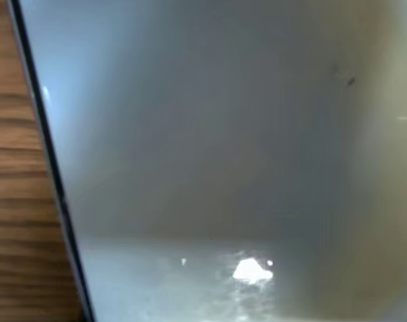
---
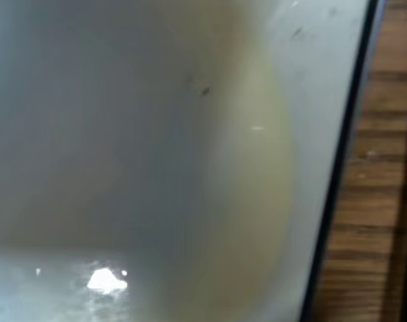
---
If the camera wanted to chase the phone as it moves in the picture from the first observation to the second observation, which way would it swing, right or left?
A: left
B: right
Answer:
A
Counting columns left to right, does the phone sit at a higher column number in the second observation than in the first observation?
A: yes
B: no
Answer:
B
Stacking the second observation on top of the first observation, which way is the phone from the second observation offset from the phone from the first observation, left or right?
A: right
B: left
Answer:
B
